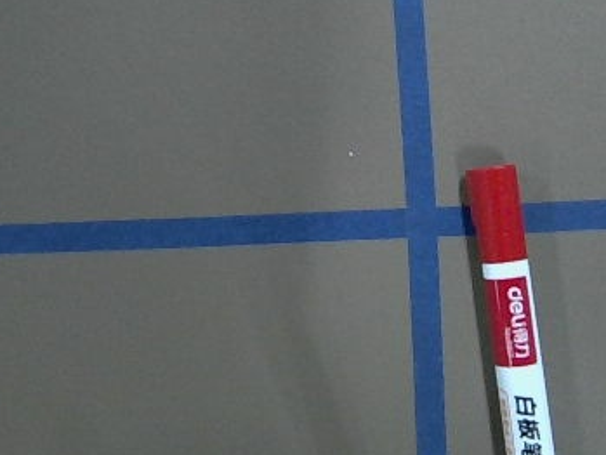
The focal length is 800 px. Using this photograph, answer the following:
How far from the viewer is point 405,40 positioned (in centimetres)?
26.5

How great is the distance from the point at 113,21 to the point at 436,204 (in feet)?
0.412

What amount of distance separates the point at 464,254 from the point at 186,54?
0.379ft

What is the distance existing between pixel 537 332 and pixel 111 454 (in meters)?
0.148

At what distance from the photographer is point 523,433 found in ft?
0.833

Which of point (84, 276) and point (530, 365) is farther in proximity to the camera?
point (84, 276)

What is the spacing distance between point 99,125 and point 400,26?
10.7 cm

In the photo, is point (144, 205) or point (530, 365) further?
point (144, 205)

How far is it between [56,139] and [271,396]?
0.371ft

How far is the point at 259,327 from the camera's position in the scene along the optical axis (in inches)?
10.76

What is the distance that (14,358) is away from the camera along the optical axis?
0.281 metres

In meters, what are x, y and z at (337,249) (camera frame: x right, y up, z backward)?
(0.012, -0.007, -0.270)

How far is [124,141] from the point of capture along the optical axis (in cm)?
27.4

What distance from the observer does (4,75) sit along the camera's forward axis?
27.7 cm

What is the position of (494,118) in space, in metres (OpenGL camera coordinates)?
(0.064, 0.036, -0.263)

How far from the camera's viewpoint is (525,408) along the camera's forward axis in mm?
253

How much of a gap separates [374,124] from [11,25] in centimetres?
12.8

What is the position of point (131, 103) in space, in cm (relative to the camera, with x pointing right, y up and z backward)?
(-5.8, 4.2, -27.4)

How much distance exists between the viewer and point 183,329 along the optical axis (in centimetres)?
27.6

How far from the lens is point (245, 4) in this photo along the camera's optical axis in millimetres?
269
